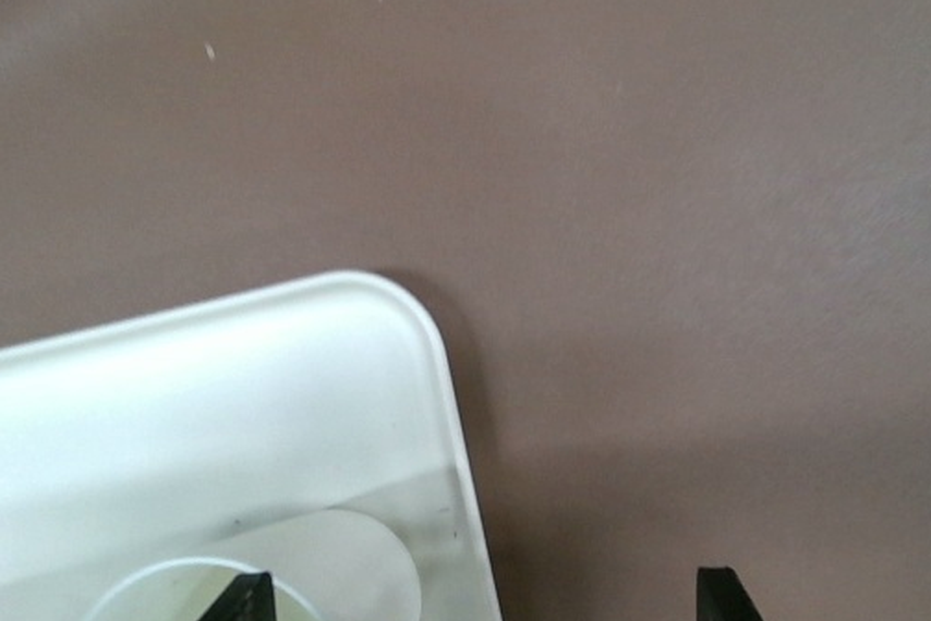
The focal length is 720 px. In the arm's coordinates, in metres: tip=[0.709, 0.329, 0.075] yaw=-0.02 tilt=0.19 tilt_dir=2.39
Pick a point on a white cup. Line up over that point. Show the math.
White cup: at (346, 575)
Spot straight below the gripper: (530, 504)
Error right in the image ≈ -0.045 m
Error up in the image ≈ -0.010 m
Image right, in the arm's axes = (cos(yaw), sin(yaw)) = (cos(-0.02), sin(-0.02)) = (1.000, -0.020)
Image up, in the arm's axes = (-sin(yaw), cos(yaw)) = (0.020, 1.000)
Move = error right × image right + error up × image up = -0.045 × (1.000, -0.020) + (-0.010) × (0.020, 1.000) = (-0.045, -0.009) m
Goal = tip + move = (0.709, 0.329) + (-0.045, -0.009) = (0.664, 0.320) m
Length of the move = √((-0.045)² + (-0.009)²) = 0.046 m
Lined up to begin with (within 0.02 m)? 0.046 ≥ 0.02, so no
